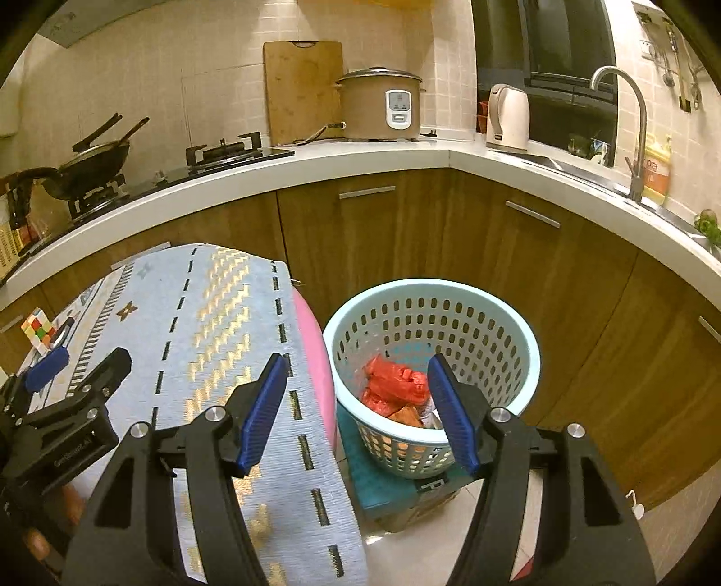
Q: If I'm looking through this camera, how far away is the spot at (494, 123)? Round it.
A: 71 centimetres
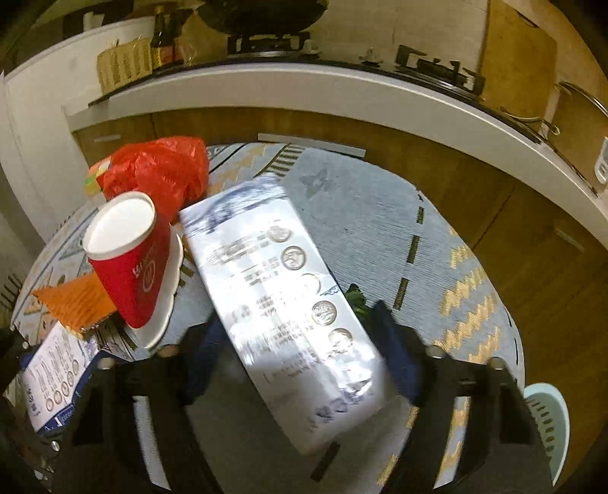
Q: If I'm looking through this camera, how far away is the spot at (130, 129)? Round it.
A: 33 centimetres
